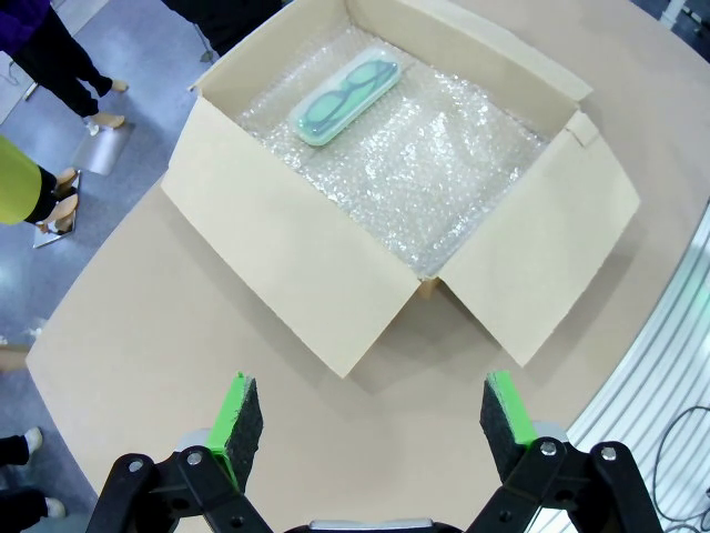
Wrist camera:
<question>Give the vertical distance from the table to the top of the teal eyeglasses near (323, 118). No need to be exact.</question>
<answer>around 34 millimeters</answer>
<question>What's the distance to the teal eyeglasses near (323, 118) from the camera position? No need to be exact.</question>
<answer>around 466 millimeters</answer>
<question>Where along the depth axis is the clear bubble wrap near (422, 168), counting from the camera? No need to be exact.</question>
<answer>around 455 millimeters</answer>
